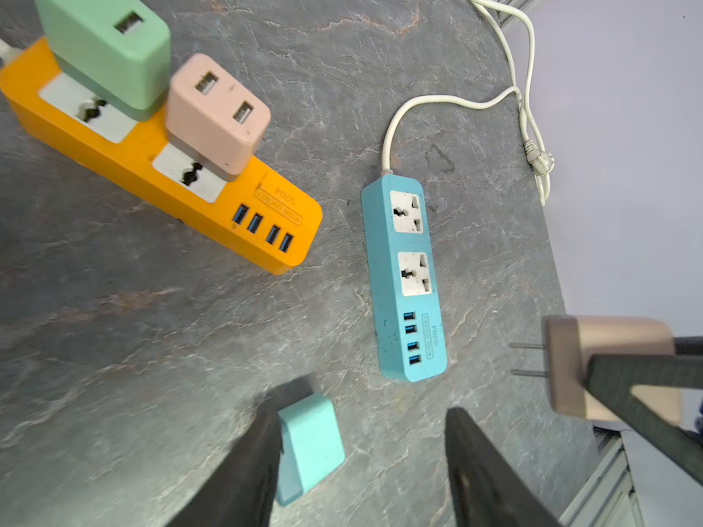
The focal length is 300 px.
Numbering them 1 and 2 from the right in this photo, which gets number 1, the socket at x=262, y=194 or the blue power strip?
the blue power strip

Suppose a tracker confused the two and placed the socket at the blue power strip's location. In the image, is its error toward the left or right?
right

